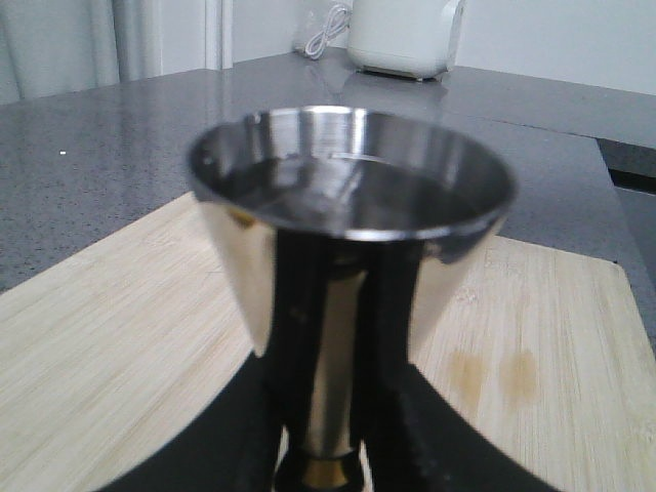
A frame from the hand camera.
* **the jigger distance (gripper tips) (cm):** 3.7
